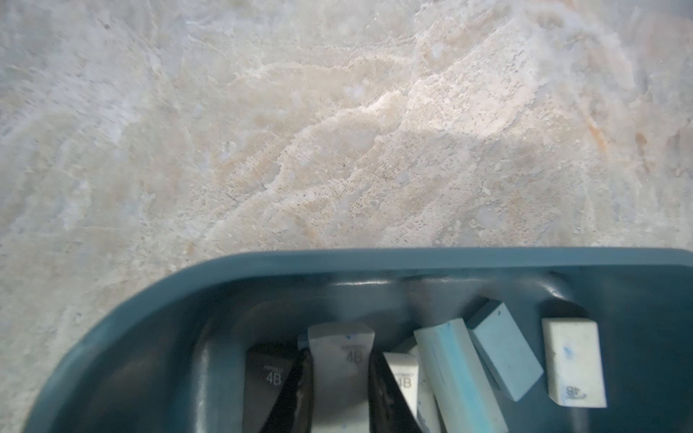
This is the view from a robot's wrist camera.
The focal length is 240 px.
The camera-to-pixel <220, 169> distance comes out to 0.121 m.
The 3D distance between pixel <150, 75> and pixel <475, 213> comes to 0.188 m.
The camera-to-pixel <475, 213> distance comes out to 0.148 m.
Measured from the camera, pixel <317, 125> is 0.133 m away.
